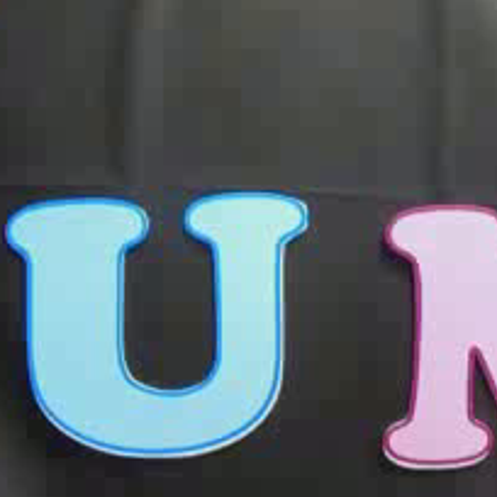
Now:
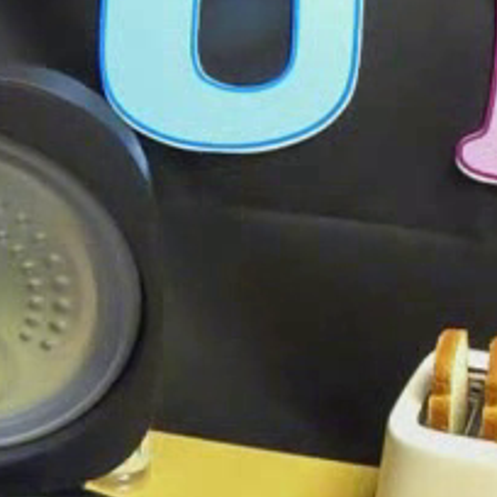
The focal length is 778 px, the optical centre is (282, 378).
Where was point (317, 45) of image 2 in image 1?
[242, 343]
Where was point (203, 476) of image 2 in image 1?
out of view
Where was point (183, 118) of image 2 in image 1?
[115, 424]
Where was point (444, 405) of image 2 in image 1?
out of view
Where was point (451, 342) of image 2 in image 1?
out of view
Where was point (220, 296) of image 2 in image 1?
out of view
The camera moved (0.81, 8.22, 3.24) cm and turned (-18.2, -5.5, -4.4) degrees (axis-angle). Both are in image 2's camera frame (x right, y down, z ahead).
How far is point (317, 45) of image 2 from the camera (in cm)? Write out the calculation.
Match in image 1: (242, 343)
Lens distortion: too large to triangulate
Depth ≈ 73.1 cm
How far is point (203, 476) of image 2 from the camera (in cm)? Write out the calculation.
Match in image 1: out of view, so can't triangulate
Depth ≈ 78.6 cm
